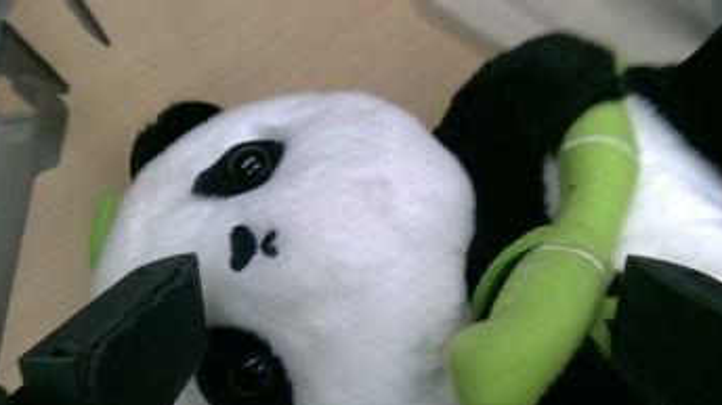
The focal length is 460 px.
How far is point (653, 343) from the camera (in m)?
0.076
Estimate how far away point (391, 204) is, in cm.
9.5
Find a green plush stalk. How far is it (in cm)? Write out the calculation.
Pixel: (540, 292)
Edges: (508, 245), (607, 303)
Apparent size = √((607 - 508)² + (303 - 245)²) = 115 px
Actual size ≈ 2.2 cm
Depth = focal length × actual size / apparent size = 460 × 2.2 / 115 = 8.8 cm
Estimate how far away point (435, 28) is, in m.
0.263
